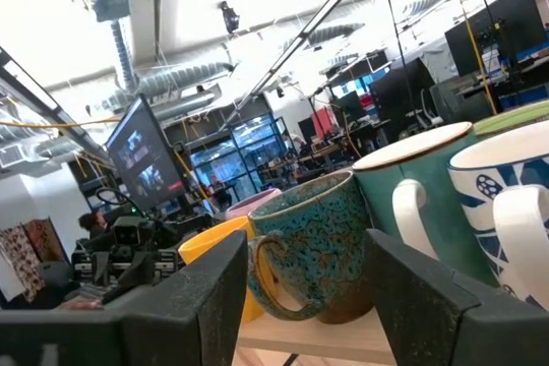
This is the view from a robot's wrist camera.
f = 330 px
Along the approach direction, how far must the gripper still advance to reach the white handle seen at (521, 211)?
About 39mm
Distance from the end of the fingers to the mug seen at (311, 223), please.
About 141mm
